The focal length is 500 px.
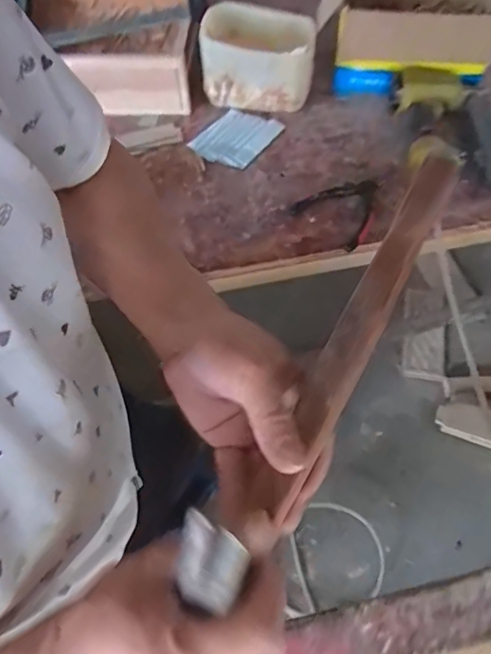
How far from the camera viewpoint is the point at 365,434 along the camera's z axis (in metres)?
1.377

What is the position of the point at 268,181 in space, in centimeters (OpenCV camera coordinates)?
(3.5, -22.7, 77.7)

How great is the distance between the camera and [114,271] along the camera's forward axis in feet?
1.194

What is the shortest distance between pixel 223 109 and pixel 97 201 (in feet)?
1.902

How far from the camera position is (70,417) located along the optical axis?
29.4 cm

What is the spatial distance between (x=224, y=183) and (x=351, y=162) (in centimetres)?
20.2

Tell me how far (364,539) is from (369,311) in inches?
40.07

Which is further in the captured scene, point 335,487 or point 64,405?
point 335,487

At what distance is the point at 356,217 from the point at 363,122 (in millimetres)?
224

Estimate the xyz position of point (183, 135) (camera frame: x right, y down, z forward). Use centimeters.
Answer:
(-10.3, -32.0, 83.4)

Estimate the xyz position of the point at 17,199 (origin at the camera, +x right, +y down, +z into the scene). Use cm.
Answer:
(-11.6, -6.4, 25.3)

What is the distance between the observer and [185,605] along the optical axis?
0.239m

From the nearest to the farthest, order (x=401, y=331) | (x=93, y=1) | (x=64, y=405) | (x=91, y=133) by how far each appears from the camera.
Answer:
(x=64, y=405) → (x=91, y=133) → (x=93, y=1) → (x=401, y=331)

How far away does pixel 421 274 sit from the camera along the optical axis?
1.619 m

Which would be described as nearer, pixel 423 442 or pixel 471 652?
pixel 471 652

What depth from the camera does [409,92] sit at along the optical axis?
803 mm

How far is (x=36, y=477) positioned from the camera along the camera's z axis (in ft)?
0.880

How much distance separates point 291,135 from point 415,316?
0.849 meters

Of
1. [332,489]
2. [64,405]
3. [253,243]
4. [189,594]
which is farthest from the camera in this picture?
[332,489]

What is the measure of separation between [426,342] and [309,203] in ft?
2.864

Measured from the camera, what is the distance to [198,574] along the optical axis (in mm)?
230

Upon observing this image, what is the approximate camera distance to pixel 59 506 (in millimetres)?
284

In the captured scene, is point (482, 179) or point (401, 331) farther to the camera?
point (401, 331)
